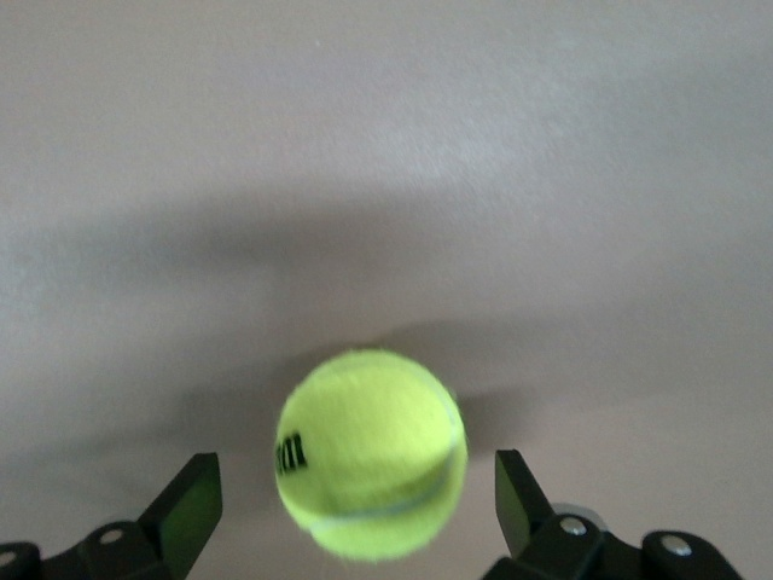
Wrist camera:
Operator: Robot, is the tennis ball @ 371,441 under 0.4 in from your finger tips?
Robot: nope
